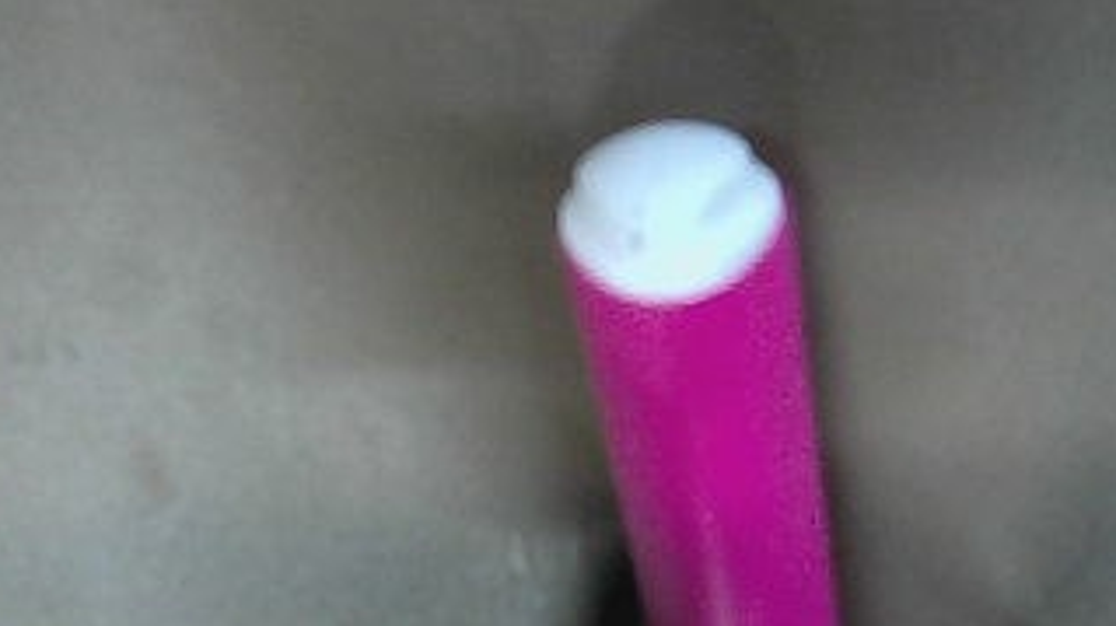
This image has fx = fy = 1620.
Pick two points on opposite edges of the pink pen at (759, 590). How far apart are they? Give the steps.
Actual size ≈ 1.5 cm
Opposite edges: (650, 612), (832, 576)
Size in the image = √((832 - 650)² + (612 - 576)²) = 186 px
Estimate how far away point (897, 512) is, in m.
0.139
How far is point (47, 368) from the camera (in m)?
0.122
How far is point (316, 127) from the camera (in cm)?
11.2
